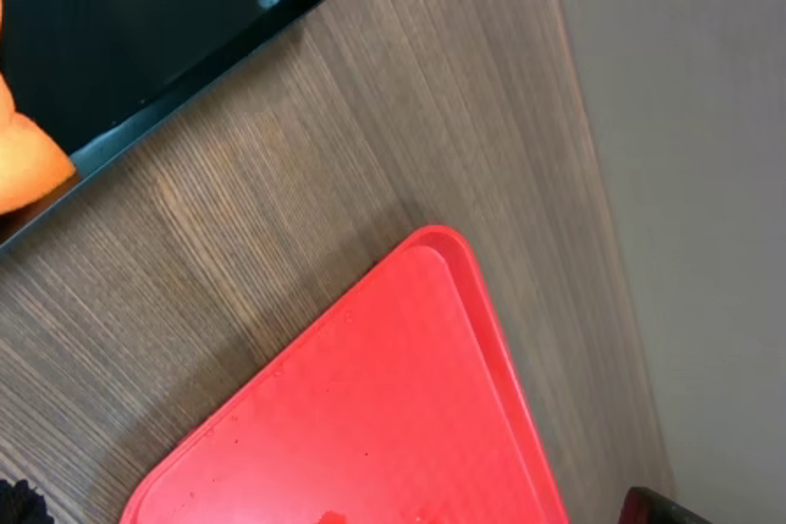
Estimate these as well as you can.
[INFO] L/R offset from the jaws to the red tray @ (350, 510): 1.2 centimeters right
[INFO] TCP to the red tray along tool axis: 21.9 centimeters
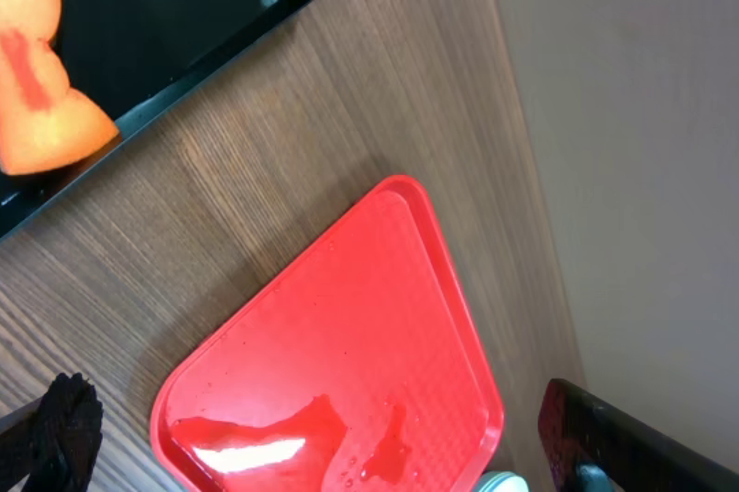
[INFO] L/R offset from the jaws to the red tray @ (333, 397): 1.2 centimeters right
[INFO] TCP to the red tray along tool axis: 21.9 centimeters
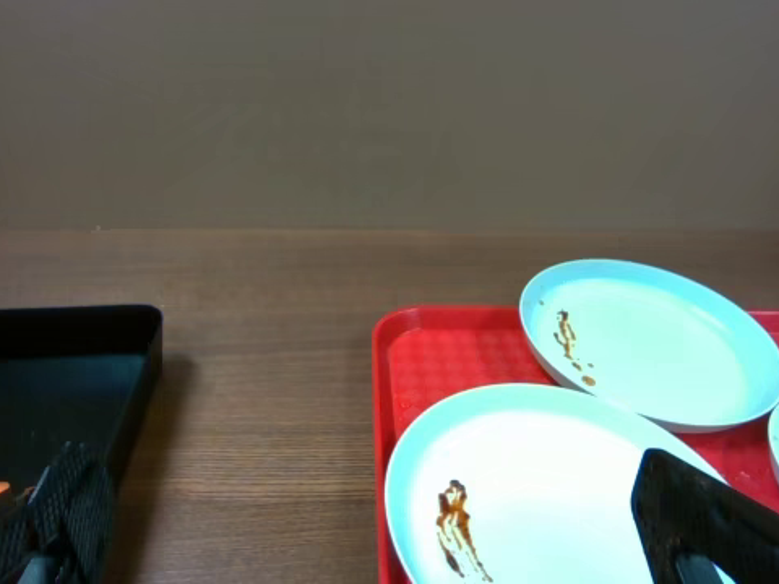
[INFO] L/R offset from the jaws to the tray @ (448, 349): 5.9 centimeters right
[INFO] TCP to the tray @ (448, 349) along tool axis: 28.0 centimeters
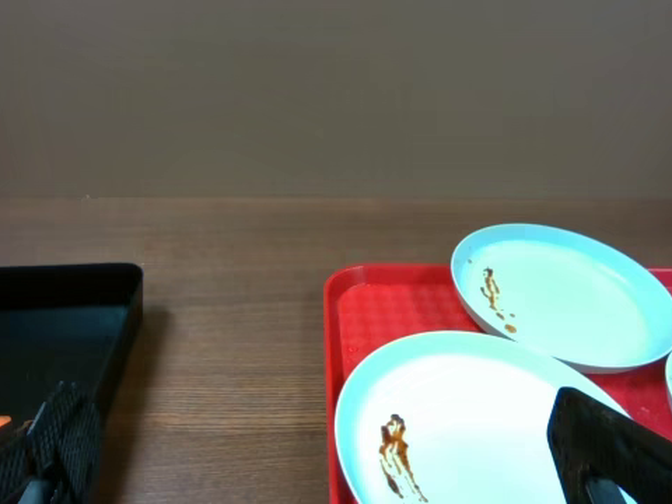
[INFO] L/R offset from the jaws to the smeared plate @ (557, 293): 21.4 centimeters right
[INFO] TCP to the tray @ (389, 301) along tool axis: 28.0 centimeters
